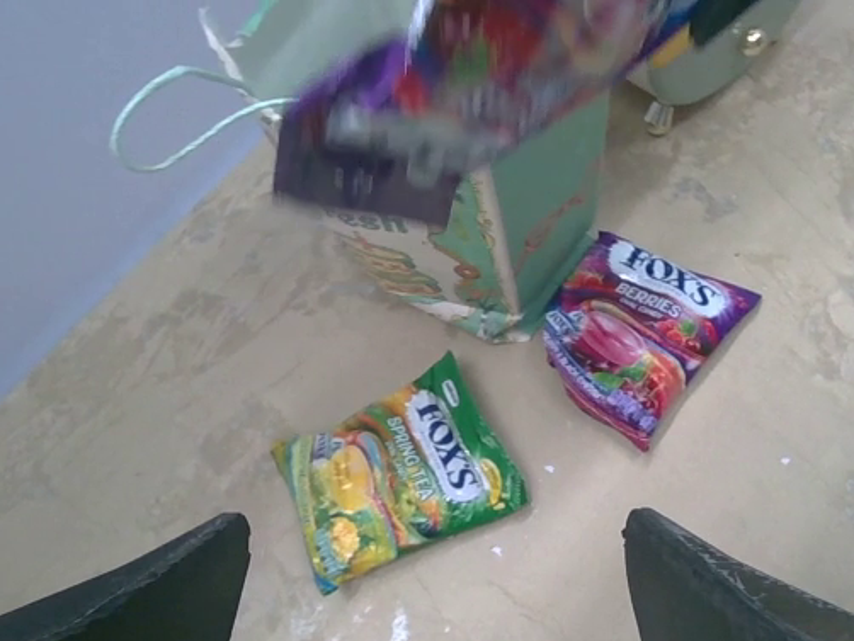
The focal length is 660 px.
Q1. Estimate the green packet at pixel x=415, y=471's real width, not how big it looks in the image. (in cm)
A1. roughly 15.2cm

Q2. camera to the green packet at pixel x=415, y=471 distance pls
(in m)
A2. It's about 0.478m away.

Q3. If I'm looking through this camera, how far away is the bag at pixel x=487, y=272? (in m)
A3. The depth is 0.455m.

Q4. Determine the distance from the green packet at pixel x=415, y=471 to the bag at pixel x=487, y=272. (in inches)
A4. Looks like 5.9in.

